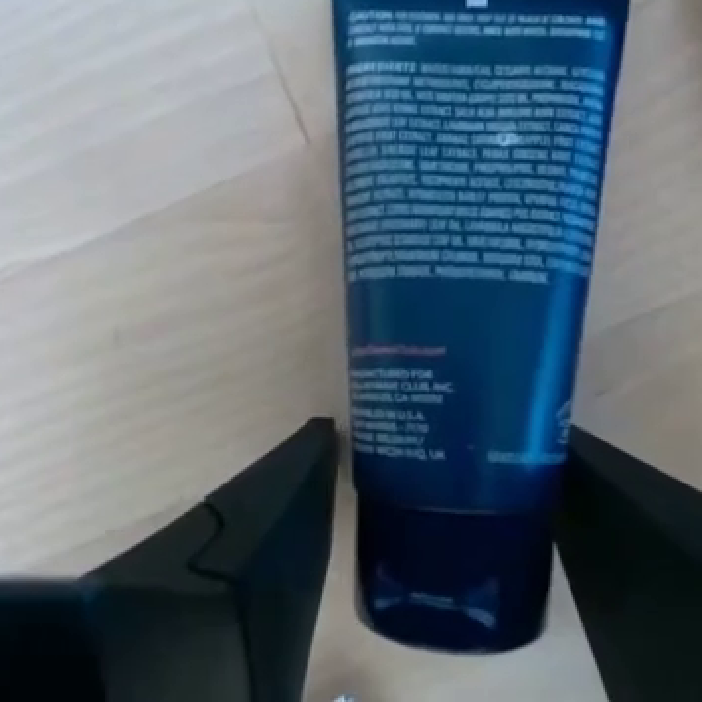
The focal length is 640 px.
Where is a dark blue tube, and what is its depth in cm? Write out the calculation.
Location: (473, 226)
Edge pixels: (347, 321), (582, 321)
Span in the image = 582 - 347 = 235 px
True span ~ 3.1 cm
Depth = focal length * true span / span in the image = 640 * 3.1 / 235 = 8.4 cm
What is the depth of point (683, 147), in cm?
9.8
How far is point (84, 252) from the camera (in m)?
0.099
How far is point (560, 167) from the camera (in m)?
0.079
